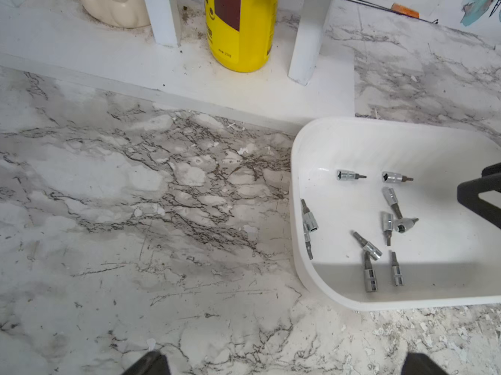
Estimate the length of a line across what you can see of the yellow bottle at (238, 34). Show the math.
Real size: about 6.9 cm
Edges: (207, 34), (274, 34)
Size in the image = 274 - 207 = 67 px
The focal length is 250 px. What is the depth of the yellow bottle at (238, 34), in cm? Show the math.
Distance from the camera = focal length * real size / size in the image = 250 * 6.9 / 67 = 25.7 cm
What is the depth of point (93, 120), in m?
0.252
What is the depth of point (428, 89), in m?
0.380
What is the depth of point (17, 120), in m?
0.237
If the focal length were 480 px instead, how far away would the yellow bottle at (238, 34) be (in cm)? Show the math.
Distance from the camera = focal length * real size / size in the image = 480 * 6.9 / 67 = 49.4 cm
